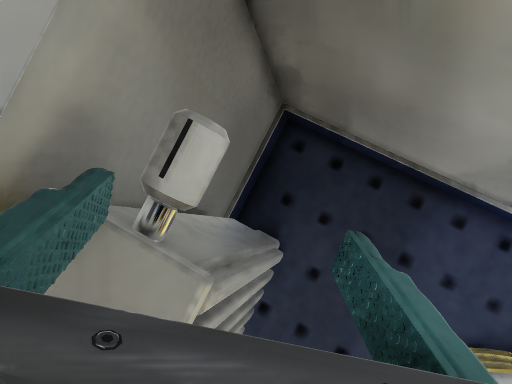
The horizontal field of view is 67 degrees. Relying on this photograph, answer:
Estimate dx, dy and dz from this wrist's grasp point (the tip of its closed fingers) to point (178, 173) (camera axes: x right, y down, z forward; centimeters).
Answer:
(-3.5, -2.7, 5.4)

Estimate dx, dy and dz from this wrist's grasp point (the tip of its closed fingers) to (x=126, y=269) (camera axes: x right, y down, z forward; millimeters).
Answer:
(-59, 28, 32)

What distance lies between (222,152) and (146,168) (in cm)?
4.9

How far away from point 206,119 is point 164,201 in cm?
5.8

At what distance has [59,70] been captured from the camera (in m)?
0.25

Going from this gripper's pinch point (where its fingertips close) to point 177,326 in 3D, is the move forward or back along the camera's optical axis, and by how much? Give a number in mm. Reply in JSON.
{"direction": "back", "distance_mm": 114}

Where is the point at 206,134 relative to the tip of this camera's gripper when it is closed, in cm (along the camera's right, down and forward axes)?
(-1.8, -5.1, 5.5)

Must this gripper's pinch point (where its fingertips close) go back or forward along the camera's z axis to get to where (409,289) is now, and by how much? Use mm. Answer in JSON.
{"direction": "back", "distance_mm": 44}

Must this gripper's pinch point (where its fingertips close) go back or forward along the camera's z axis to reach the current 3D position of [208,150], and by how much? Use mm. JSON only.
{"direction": "forward", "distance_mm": 58}

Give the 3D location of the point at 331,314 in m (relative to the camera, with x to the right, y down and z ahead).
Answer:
(0.152, 0.247, 0.783)

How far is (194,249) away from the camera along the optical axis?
288 mm

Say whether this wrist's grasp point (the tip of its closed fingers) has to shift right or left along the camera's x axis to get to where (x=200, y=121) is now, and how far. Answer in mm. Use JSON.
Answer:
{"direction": "left", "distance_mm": 21}

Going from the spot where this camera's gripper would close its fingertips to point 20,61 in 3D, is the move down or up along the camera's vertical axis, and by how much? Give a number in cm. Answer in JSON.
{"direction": "up", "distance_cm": 6.1}

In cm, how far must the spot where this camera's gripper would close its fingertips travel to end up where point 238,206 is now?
61.9

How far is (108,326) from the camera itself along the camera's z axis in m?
0.07

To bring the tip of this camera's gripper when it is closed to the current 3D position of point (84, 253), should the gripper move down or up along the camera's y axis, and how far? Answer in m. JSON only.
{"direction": "down", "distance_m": 0.020}

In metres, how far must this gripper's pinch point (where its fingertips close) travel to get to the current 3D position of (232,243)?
0.22

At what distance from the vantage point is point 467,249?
0.75m

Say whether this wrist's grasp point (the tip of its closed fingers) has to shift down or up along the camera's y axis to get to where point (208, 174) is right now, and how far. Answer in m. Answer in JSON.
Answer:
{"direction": "up", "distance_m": 0.027}

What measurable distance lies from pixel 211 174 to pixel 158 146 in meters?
0.04
